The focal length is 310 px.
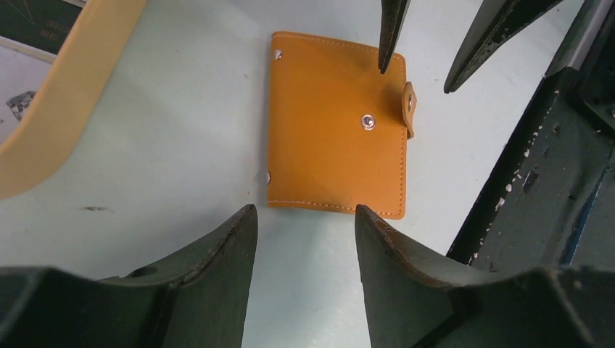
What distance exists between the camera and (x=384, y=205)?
0.170 m

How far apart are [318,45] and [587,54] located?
0.244 metres

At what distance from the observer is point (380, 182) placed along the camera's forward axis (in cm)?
17.2

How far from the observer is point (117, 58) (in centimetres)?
16.1

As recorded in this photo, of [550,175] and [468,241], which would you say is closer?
[468,241]

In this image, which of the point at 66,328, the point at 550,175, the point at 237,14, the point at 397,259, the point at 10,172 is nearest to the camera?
the point at 66,328

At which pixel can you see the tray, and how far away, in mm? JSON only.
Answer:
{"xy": [66, 109], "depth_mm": 131}

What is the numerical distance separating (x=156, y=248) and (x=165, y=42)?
4.53 inches

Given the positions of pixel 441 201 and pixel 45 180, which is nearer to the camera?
pixel 45 180

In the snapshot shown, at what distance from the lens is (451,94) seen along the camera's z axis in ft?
0.721

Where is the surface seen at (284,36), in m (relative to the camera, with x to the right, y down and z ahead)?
(-0.014, -0.081, 0.181)

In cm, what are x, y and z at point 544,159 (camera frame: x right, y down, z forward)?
(17.1, -1.1, 22.4)

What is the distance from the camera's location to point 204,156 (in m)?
0.168

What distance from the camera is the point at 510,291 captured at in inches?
1.54

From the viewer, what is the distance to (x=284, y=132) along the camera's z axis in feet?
0.559

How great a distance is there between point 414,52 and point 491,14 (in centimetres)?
10.7

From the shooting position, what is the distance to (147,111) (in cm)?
16.6

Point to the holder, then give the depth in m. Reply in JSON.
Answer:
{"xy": [337, 133], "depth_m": 0.174}

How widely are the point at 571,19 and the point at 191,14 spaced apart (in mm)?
314
